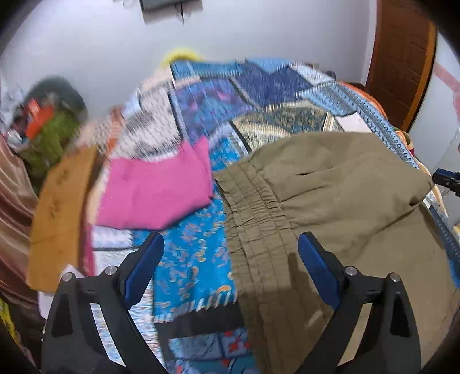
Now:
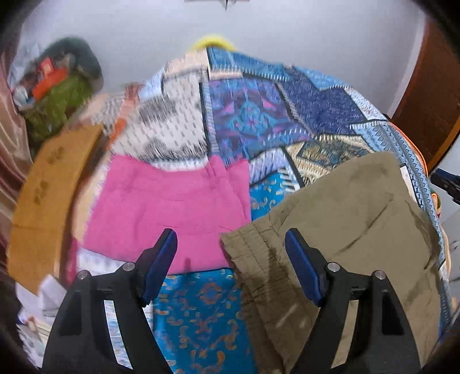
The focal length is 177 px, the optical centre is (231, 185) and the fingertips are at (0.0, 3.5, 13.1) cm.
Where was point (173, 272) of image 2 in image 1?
[163, 225]
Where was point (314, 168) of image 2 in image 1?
[252, 127]
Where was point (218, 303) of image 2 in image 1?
[195, 237]
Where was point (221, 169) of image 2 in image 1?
[188, 147]
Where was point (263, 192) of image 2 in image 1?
[218, 153]
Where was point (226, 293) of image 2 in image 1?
[199, 226]
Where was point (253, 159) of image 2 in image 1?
[210, 135]
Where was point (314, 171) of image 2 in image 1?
[251, 129]
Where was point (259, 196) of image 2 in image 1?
[216, 157]
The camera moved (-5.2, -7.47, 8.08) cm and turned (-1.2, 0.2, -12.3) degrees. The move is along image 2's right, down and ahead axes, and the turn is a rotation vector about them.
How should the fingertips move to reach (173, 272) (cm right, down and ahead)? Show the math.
Match in image 1: (163, 225)
Lens distortion: too large to triangulate
Depth ~ 19.8 cm
Right of the camera ~ -7.3 cm
Down from the camera ~ 11.1 cm
From the fingertips = (right, down, depth) - fingertips = (-7.3, 11.1, 19.8) - (0.0, 3.5, 13.1) = (-7.3, 7.6, 6.7) cm
If I closed now, would that point be between the fingertips? no
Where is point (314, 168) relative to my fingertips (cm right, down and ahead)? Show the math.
Match in image 1: (252, 127)
Lens distortion: too large to triangulate
Depth ~ 21.2 cm
Right of the camera ~ 10.9 cm
Down from the camera ~ -2.2 cm
From the fingertips = (right, down, depth) - fingertips = (10.9, -2.2, 21.2) - (0.0, 3.5, 13.1) = (10.9, -5.7, 8.1) cm
If I closed now, would that point be between the fingertips? no
